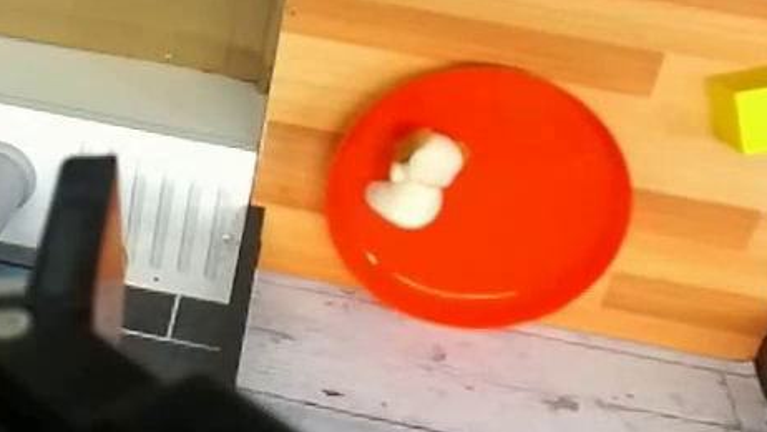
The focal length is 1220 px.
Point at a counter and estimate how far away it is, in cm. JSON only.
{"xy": [664, 37], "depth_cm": 71.5}
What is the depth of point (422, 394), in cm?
74.4
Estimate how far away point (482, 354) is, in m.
0.782
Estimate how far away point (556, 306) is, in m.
0.765
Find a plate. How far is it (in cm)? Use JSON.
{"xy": [548, 210], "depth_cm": 76.5}
